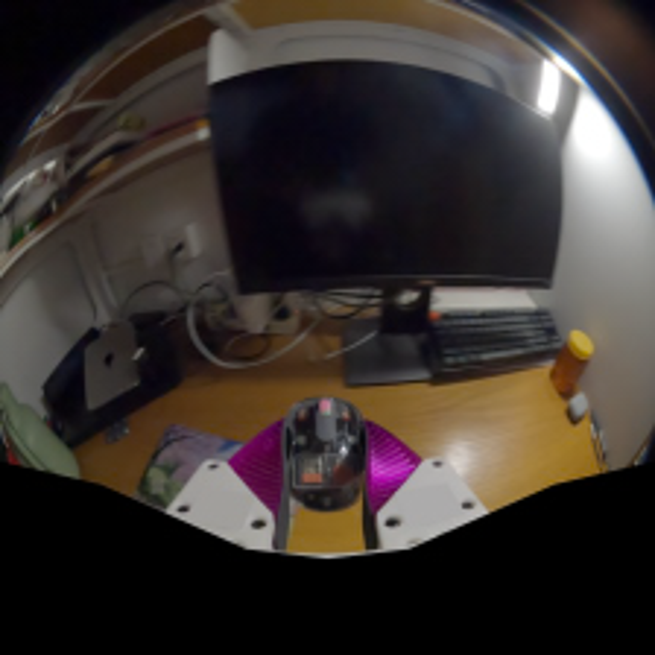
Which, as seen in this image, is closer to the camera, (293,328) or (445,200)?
(445,200)

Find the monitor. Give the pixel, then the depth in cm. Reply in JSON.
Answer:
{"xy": [381, 162], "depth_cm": 26.0}

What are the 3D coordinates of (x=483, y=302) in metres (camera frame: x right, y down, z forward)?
(0.366, -0.056, 0.519)

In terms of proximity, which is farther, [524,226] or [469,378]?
[469,378]

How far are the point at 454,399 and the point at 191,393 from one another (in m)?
0.49

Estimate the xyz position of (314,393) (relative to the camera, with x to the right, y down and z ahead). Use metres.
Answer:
(-0.024, 0.117, 0.438)

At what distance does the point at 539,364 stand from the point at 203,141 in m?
0.75

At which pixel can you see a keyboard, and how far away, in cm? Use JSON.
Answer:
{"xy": [492, 334], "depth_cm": 42.9}

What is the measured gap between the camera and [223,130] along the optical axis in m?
0.23

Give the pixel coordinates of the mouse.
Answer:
[323,445]

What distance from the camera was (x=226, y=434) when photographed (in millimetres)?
373

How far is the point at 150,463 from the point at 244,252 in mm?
383

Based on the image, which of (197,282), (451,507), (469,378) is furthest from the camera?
(197,282)

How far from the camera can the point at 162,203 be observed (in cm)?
50.0

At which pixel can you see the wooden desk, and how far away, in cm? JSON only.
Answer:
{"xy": [483, 410], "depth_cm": 36.5}

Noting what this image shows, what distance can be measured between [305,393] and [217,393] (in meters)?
0.17

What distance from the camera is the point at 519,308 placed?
0.49 metres

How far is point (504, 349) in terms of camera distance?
0.41m

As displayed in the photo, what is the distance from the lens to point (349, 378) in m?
0.45

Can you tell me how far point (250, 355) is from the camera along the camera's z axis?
52.6 centimetres

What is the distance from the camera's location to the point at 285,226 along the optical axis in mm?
308

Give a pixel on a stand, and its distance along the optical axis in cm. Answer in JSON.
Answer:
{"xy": [390, 346], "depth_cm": 50.0}
